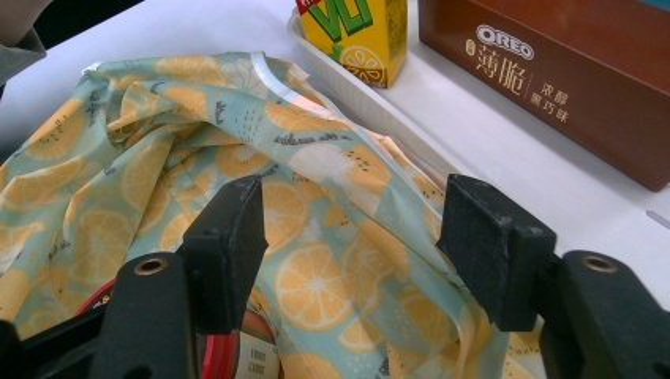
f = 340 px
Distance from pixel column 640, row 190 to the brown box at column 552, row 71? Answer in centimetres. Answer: 8 centimetres
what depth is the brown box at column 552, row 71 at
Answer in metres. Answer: 0.19 metres
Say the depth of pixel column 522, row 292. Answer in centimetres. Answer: 7 centimetres
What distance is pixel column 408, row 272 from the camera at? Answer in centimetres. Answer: 11 centimetres
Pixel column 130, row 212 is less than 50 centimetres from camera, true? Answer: yes
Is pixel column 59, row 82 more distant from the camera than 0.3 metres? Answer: yes
